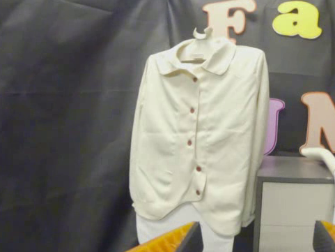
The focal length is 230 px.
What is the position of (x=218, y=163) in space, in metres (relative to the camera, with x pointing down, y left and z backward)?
(0.114, -0.131, -0.586)

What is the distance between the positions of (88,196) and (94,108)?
1.159 feet

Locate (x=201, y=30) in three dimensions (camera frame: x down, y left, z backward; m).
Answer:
(-0.510, -0.120, -0.997)

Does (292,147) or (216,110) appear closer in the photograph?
(216,110)

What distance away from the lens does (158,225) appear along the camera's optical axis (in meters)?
0.659

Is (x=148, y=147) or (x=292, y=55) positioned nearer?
(x=148, y=147)

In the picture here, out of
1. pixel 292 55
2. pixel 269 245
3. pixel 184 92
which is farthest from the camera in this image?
pixel 292 55

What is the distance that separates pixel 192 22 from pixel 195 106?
2.081 feet

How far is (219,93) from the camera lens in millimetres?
611

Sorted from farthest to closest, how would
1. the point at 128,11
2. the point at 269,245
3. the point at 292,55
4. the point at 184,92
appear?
the point at 128,11
the point at 292,55
the point at 184,92
the point at 269,245

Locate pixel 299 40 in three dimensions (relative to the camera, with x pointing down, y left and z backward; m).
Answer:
(-0.437, -0.525, -0.800)

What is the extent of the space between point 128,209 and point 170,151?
0.398 m

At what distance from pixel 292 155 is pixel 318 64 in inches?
18.22

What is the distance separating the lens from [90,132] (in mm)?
819

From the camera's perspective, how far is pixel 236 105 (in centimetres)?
58.2

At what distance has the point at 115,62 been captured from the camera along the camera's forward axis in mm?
888

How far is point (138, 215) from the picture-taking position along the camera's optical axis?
2.303ft

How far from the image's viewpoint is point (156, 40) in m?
1.022

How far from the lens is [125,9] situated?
34.92 inches

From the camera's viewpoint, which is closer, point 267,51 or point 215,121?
point 215,121

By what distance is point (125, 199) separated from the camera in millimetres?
863

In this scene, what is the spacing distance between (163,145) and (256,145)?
269mm

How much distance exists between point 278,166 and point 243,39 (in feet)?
2.168
